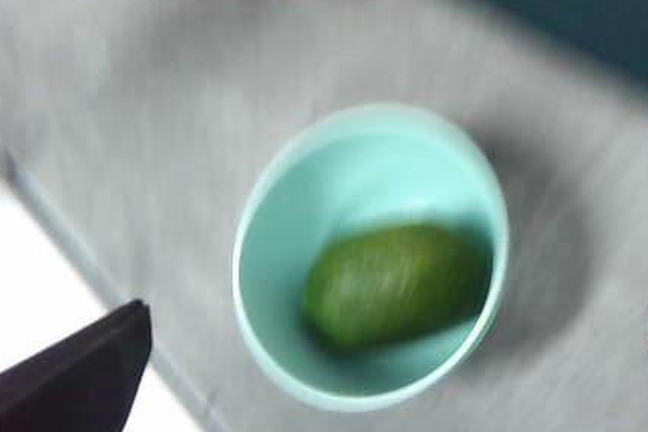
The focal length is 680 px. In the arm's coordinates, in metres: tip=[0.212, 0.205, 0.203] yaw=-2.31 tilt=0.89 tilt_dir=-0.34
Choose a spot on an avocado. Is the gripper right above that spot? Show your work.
Avocado: pixel (385, 286)
Spot straight below the gripper: (594, 402)
Error right in the picture ~ -0.067 m
Error up in the picture ~ 0.041 m
Picture right, in the arm's axes = (cos(yaw), sin(yaw)) = (cos(-2.31), sin(-2.31)) = (-0.674, -0.739)
Picture up, in the arm's axes = (-sin(yaw), cos(yaw)) = (0.739, -0.674)
Move = error right * picture right + error up * picture up = -0.067 * (-0.674, -0.739) + 0.041 * (0.739, -0.674) = (0.075, 0.022) m
Target = tip + move = (0.212, 0.205) + (0.075, 0.022) = (0.287, 0.227) m
Distance to move = sqrt(0.075**2 + 0.022**2) = 0.078 m
Lined up (within 0.02 m)? 0.078 >= 0.02, so no
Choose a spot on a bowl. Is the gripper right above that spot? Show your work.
Bowl: pixel (379, 165)
Spot straight below the gripper: (594, 402)
Error right in the picture ~ -0.076 m
Error up in the picture ~ 0.100 m
Picture right, in the arm's axes = (cos(yaw), sin(yaw)) = (cos(-2.31), sin(-2.31)) = (-0.674, -0.739)
Picture up, in the arm's axes = (-sin(yaw), cos(yaw)) = (0.739, -0.674)
Move = error right * picture right + error up * picture up = -0.076 * (-0.674, -0.739) + 0.100 * (0.739, -0.674) = (0.125, -0.011) m
Target = tip + move = (0.212, 0.205) + (0.125, -0.011) = (0.337, 0.194) m
Distance to move = sqrt(0.125**2 + (-0.011)**2) = 0.125 m
Lined up (within 0.02 m)? 0.125 >= 0.02, so no
